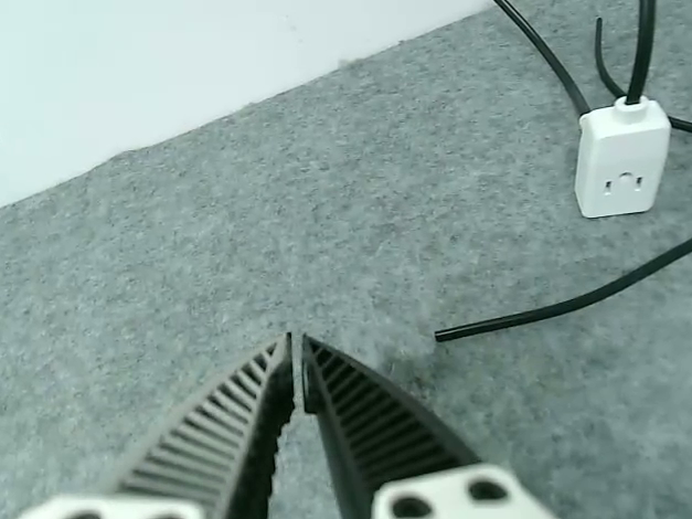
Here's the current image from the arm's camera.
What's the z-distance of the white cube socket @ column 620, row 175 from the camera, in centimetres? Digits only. 21.8
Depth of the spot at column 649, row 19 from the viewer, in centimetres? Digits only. 17.7
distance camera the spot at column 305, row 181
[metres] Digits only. 0.311
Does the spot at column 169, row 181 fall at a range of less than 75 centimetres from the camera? yes
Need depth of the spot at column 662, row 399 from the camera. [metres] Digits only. 0.180
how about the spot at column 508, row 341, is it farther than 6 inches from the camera yes
